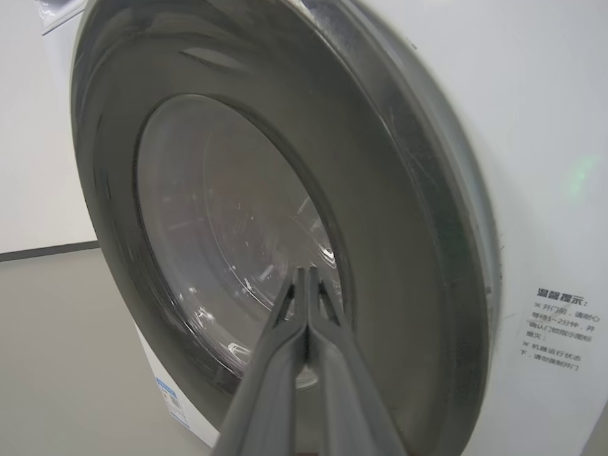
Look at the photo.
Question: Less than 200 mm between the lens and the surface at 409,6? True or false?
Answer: true

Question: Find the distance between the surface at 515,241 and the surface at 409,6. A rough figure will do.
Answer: ~128 mm

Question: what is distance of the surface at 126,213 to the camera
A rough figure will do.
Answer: ~370 mm

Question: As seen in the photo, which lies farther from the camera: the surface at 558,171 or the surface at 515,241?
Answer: the surface at 515,241

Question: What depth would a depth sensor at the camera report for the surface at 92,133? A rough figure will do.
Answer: ~315 mm

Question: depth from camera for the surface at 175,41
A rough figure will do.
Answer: ~200 mm

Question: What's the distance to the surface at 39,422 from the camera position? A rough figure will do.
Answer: ~677 mm

